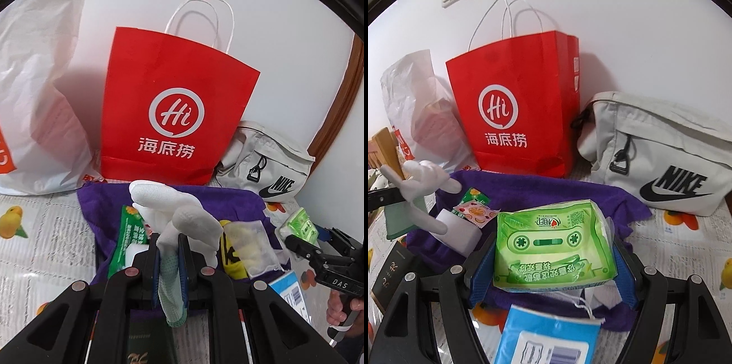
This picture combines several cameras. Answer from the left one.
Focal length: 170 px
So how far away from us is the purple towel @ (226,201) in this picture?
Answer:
around 36.2 cm
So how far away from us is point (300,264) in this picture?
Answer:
around 32.0 cm
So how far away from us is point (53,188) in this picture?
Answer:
around 22.1 cm
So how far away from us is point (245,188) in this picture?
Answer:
around 38.6 cm
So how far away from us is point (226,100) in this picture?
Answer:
around 24.8 cm
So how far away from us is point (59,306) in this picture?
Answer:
around 4.2 cm
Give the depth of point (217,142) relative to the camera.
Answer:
around 30.2 cm
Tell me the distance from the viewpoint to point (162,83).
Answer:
around 21.3 cm
